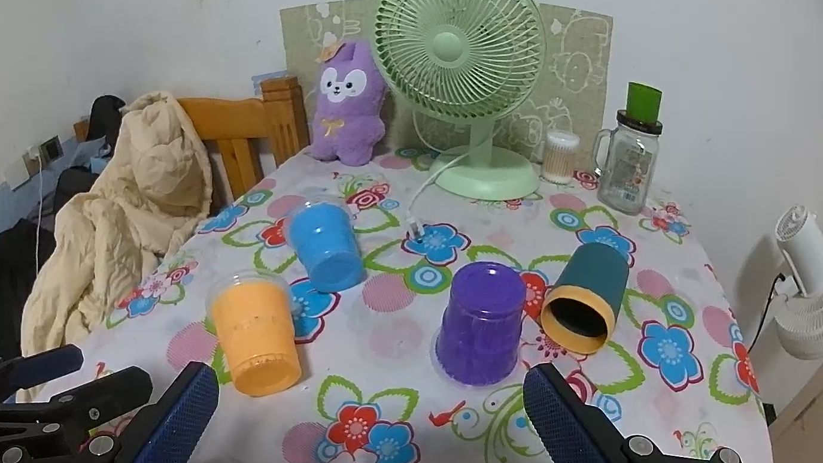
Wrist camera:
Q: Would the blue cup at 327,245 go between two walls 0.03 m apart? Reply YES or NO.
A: NO
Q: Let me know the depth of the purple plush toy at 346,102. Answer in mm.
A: 564
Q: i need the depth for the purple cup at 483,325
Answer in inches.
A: 9.1
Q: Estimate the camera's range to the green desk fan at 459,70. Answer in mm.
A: 368
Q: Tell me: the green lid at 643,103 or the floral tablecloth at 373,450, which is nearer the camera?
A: floral tablecloth
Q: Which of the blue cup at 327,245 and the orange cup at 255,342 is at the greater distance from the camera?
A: blue cup
